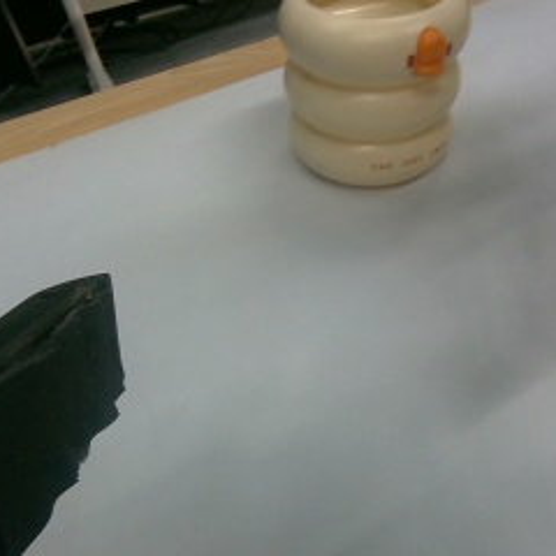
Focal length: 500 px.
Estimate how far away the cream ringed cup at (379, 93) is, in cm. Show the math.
Physical size ≈ 9.4 cm
Edge pixels: (288, 93), (457, 93)
Size in the image = 457 - 288 = 169 px
Depth = focal length · physical size / size in the image = 500 · 9.4 / 169 = 27.8 cm
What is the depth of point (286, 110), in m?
0.366
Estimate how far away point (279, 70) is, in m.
0.406
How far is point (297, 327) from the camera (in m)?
0.241
